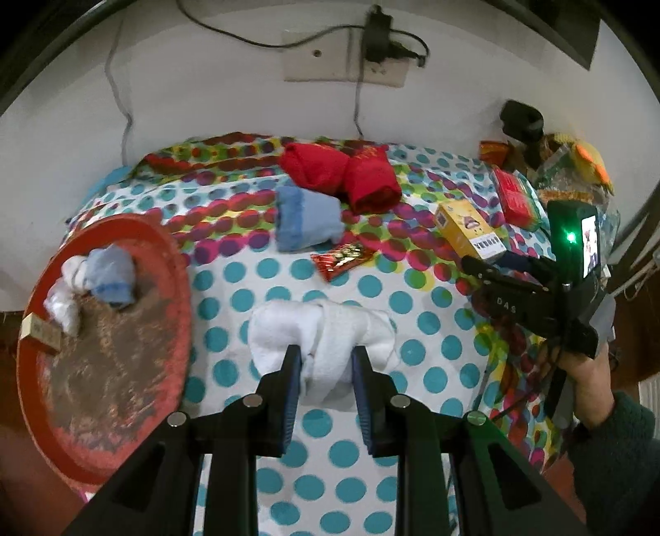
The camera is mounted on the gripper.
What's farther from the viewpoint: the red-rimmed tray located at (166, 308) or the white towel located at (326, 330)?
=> red-rimmed tray
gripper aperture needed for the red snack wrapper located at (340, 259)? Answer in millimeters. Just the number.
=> 24
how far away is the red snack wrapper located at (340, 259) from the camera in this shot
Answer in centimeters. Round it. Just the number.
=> 23
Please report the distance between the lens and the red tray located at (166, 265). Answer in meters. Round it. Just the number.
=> 0.24
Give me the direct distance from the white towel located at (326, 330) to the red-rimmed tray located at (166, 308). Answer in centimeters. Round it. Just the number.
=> 20
